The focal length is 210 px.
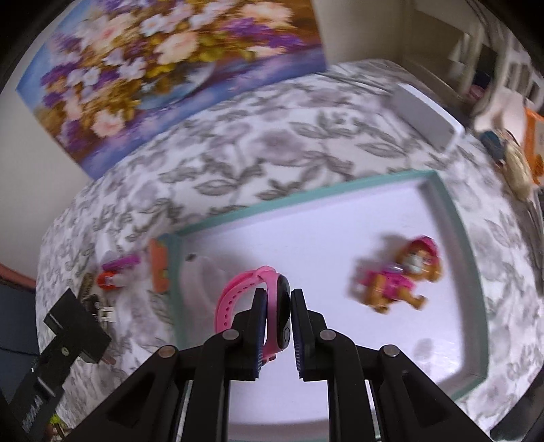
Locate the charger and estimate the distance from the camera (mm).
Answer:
(106, 314), 232 mm

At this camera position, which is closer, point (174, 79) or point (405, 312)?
point (405, 312)

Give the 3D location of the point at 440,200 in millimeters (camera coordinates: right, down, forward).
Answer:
(175, -41, 168)

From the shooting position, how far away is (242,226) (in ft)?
0.71

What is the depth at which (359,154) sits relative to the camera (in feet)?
0.73

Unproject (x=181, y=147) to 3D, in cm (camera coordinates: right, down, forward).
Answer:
(-15.7, -15.4, 29.9)

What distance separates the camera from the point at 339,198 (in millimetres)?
198

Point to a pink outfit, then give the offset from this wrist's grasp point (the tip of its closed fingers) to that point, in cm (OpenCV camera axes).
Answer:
(397,275), offset (9.9, -0.7, 2.0)

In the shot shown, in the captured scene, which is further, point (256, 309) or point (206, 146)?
point (206, 146)

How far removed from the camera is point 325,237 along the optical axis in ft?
0.65

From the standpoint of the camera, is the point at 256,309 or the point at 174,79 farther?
the point at 174,79

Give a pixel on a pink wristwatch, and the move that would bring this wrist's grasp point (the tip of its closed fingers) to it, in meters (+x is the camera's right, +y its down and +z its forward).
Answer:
(272, 295), offset (-0.003, -0.004, -0.013)

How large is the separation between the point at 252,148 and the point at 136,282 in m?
0.24

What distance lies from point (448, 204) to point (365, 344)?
6.36 inches

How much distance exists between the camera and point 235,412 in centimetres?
15.7

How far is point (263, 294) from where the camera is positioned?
11.4 cm

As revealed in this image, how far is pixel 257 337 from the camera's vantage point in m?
0.08

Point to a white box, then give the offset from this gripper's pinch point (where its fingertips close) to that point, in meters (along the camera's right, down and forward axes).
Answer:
(424,115), offset (0.199, -0.203, 0.060)

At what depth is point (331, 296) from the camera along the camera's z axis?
7.07 inches

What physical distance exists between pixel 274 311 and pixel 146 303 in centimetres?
20.1

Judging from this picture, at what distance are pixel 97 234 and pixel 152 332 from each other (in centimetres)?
24.1

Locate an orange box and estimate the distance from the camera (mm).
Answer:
(158, 269), 209 mm

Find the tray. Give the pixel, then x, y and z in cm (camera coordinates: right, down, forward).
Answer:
[306, 196], at (2.9, -4.1, 19.4)
